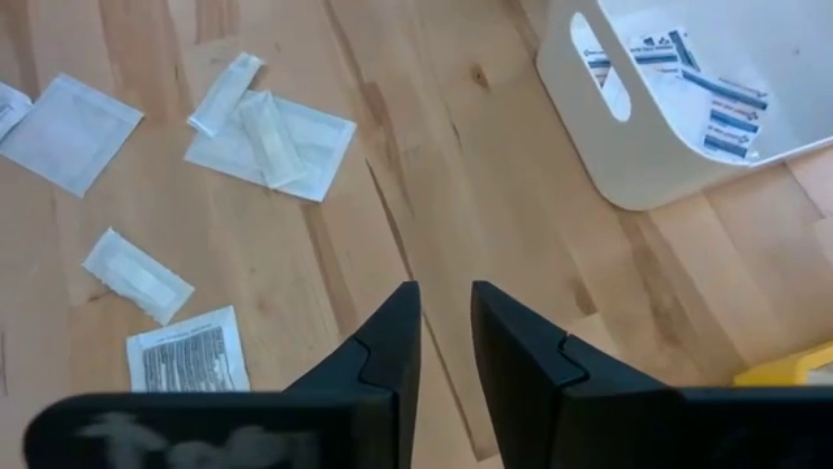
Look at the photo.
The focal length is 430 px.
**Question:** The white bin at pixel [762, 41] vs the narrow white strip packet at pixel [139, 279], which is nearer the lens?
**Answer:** The narrow white strip packet.

